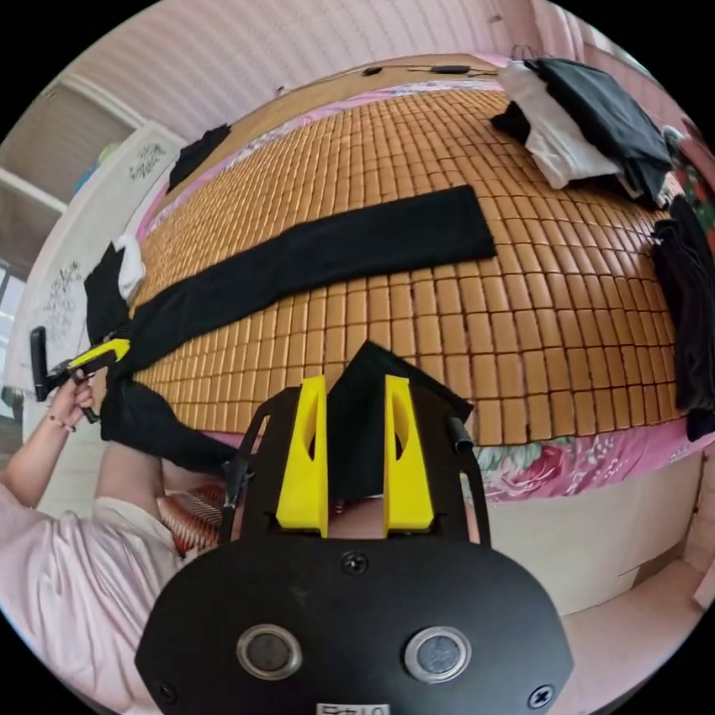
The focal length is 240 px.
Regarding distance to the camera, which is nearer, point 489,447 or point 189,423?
point 489,447

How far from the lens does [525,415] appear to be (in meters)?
0.190

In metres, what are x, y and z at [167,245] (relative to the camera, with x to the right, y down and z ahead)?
(-0.670, -0.415, 0.630)

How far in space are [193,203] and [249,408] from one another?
0.888 m

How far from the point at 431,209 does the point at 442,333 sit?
17.6cm

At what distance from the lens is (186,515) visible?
34.6 centimetres

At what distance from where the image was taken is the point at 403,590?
34 millimetres

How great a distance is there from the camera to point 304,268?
315 mm

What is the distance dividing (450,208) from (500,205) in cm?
7.7

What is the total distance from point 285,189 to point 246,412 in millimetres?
469

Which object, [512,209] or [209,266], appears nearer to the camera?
[512,209]

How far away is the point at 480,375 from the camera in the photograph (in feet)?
0.707

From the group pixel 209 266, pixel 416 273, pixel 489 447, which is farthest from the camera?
pixel 209 266

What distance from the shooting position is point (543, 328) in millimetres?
202

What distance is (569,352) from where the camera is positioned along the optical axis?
0.186m

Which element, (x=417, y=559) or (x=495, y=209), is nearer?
(x=417, y=559)

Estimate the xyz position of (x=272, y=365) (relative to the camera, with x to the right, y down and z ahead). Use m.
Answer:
(-0.114, 0.010, 0.305)

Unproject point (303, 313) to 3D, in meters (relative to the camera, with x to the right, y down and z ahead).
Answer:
(-0.072, -0.060, 0.308)

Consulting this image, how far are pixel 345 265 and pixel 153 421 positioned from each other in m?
0.465

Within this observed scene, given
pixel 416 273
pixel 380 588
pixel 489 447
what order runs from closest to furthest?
pixel 380 588 < pixel 489 447 < pixel 416 273

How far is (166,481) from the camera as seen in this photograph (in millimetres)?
462

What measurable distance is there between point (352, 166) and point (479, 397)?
1.538 feet

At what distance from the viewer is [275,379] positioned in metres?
0.297
